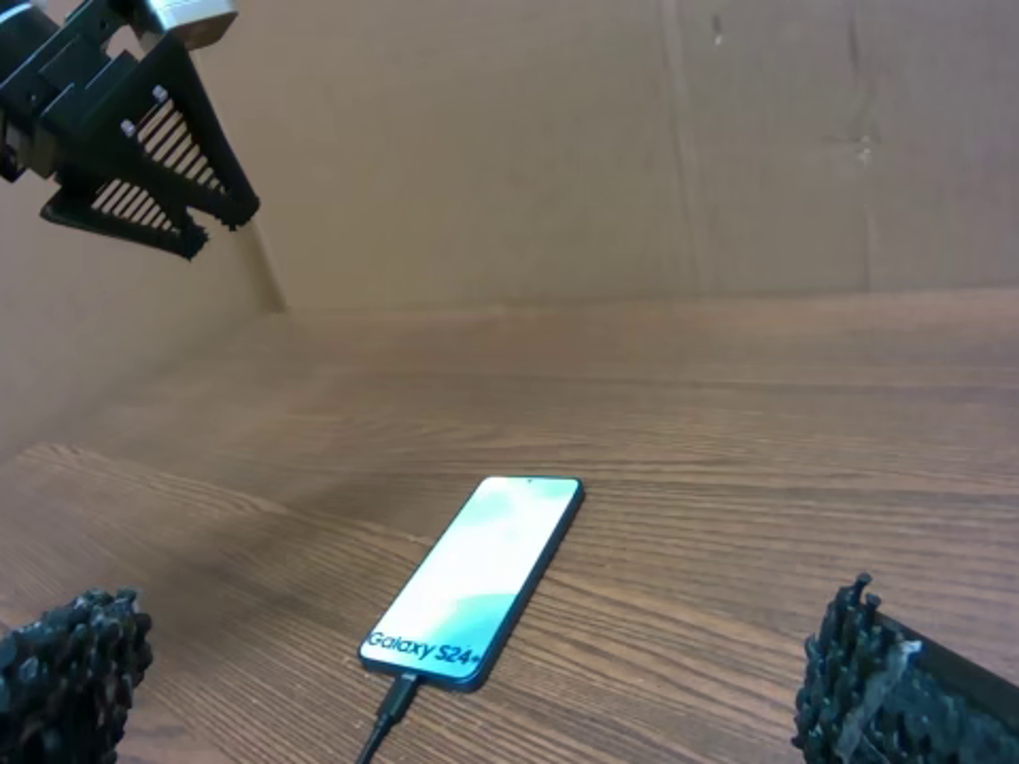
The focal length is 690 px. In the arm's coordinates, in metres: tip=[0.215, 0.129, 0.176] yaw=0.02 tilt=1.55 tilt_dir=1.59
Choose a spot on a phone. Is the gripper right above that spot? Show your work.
Phone: at (474, 580)
Spot straight below the gripper: below the image
Offset right in the image ≈ -0.060 m
Offset up in the image ≈ 0.227 m
Image right, in the arm's axes = (cos(yaw), sin(yaw)) = (cos(0.02), sin(0.02)) = (1.000, 0.020)
Image up, in the arm's axes = (-sin(yaw), cos(yaw)) = (-0.020, 1.000)
Move = offset right · image right + offset up · image up = -0.060 · (1.000, 0.020) + 0.227 · (-0.020, 1.000) = (-0.065, 0.226) m
New position = tip + move = (0.215, 0.129) + (-0.065, 0.226) = (0.150, 0.355) m
Length of the move = √((-0.065)² + 0.226²) = 0.235 m
Lined up (within 0.02 m)? 0.235 ≥ 0.02, so no
